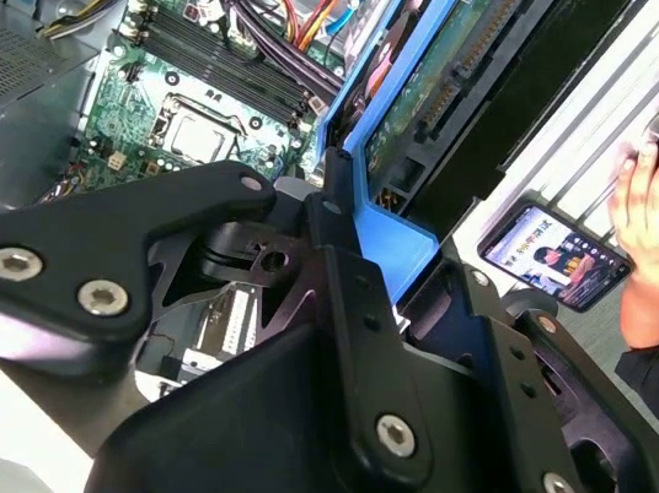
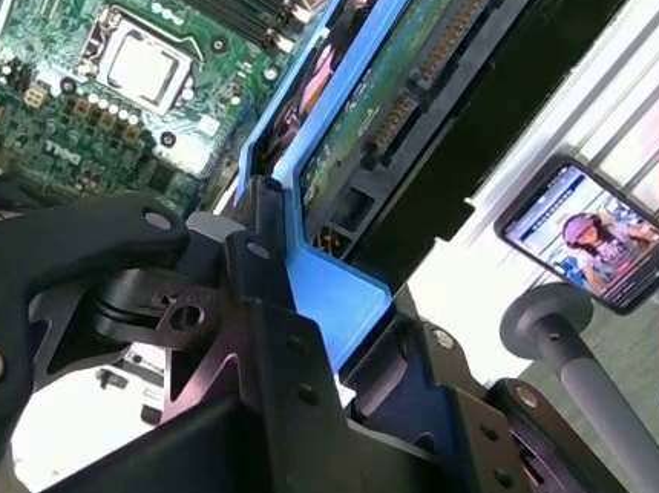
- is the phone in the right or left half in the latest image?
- right
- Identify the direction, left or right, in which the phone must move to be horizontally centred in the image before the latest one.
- left
